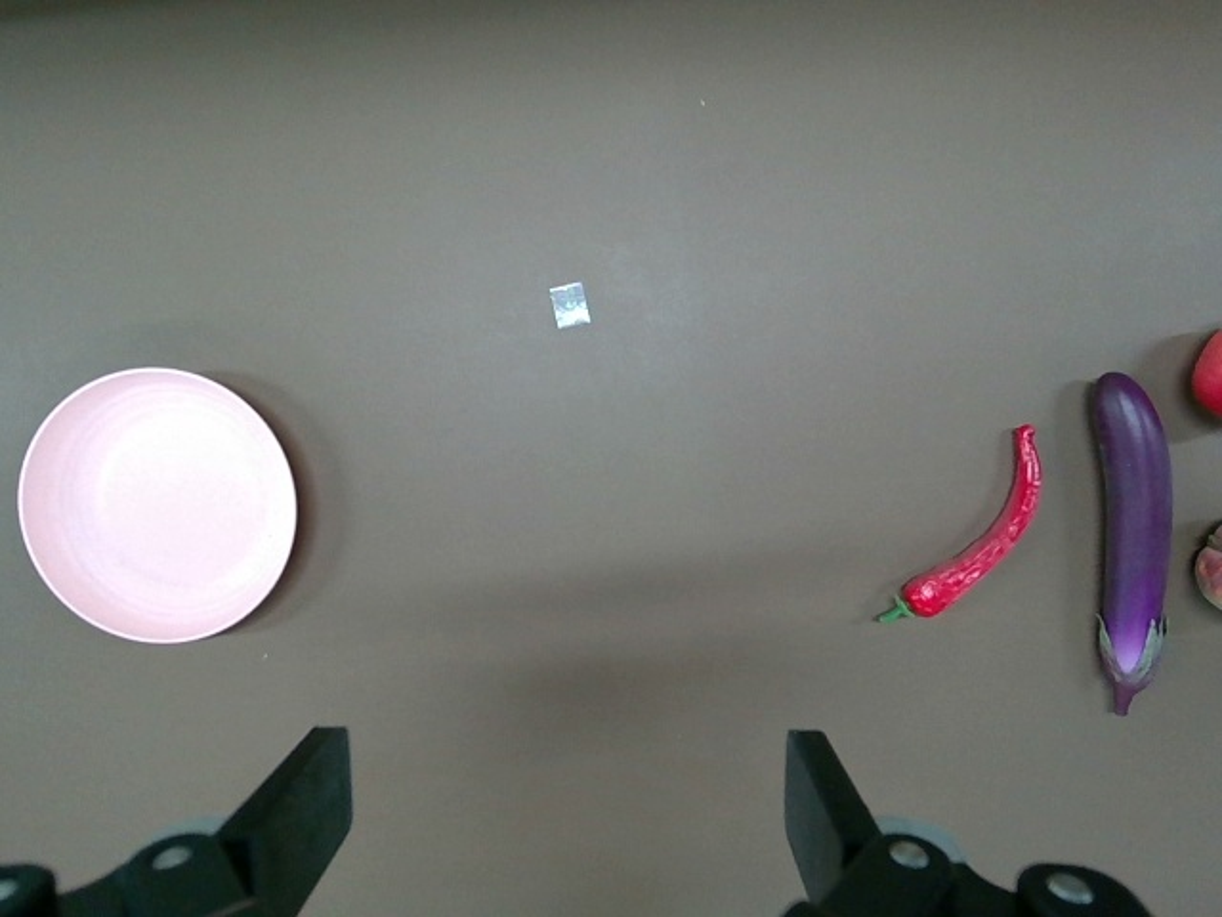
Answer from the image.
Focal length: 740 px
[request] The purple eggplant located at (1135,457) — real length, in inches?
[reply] 9 inches
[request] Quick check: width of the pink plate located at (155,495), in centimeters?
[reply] 20 centimeters
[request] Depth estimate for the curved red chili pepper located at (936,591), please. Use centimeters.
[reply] 53 centimeters
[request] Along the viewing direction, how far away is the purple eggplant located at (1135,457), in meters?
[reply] 0.51 meters
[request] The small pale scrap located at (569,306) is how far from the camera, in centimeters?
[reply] 54 centimeters
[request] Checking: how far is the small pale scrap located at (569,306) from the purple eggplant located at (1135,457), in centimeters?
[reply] 41 centimeters
